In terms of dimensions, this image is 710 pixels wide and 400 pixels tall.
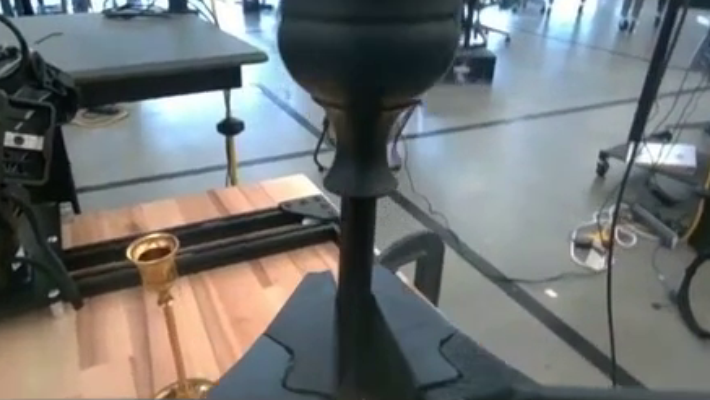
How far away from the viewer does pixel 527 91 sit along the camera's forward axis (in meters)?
4.098

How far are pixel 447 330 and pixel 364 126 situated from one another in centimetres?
3.2

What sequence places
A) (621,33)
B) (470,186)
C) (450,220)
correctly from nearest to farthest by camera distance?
(450,220) → (470,186) → (621,33)

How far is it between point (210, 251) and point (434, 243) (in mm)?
251

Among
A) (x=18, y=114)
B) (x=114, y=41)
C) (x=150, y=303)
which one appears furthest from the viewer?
(x=114, y=41)

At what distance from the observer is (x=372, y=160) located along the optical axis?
82 mm

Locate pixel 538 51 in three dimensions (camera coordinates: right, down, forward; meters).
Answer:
(1.678, -1.377, 5.086)

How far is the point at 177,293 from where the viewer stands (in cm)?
53.2

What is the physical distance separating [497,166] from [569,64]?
91.27 inches

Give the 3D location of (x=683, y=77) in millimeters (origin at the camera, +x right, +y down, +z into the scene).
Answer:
(1964, -741, 3406)

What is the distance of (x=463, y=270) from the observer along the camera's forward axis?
208.9cm

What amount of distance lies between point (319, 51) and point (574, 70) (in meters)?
4.950

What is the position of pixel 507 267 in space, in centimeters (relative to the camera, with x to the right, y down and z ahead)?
(58.3, 26.2, 212.4)

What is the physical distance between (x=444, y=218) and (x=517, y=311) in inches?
24.87

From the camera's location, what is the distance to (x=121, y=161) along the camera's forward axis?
9.157 ft

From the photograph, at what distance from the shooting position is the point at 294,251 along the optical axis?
2.018 ft

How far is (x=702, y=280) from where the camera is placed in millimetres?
2062

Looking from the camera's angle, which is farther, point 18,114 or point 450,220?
point 450,220

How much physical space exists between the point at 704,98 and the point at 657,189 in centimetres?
148.7

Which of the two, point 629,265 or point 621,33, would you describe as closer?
point 629,265

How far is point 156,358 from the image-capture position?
0.452 metres

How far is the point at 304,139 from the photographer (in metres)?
3.151

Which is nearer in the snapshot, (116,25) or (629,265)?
(116,25)
